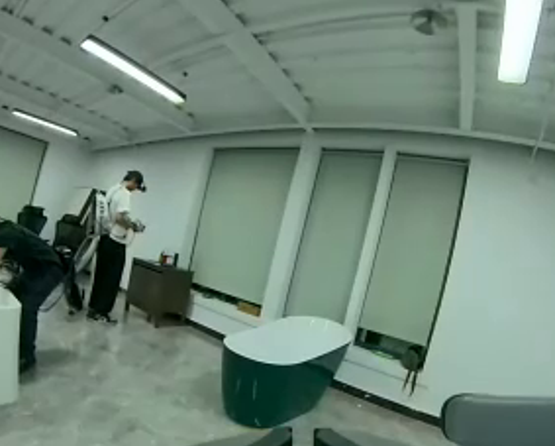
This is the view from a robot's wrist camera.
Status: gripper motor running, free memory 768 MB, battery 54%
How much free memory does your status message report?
768 MB
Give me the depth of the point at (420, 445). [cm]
The photo places the point at (420, 445) at a depth of 163 cm.
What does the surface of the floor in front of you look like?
It is a shiny grey floor with a mottled, cloudy look.
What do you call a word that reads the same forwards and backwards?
A palindrome
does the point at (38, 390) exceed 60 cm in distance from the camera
yes
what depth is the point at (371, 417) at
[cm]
Judging by eye, the point at (371, 417) is 203 cm from the camera.
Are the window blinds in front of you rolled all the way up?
No, they're mostly down
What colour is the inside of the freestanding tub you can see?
White
